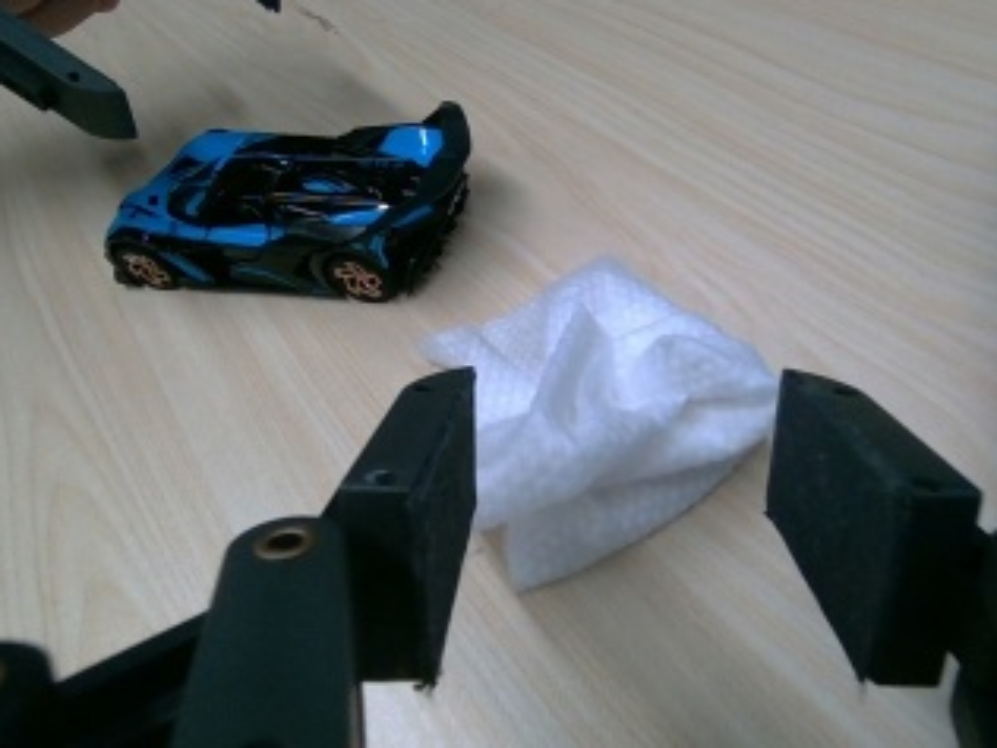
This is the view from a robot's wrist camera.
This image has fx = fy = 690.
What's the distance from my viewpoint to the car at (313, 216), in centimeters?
22.4 centimeters
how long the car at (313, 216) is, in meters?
0.127 meters
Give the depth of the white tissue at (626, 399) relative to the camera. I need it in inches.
6.1 inches
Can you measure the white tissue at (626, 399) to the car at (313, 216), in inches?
5.2 inches
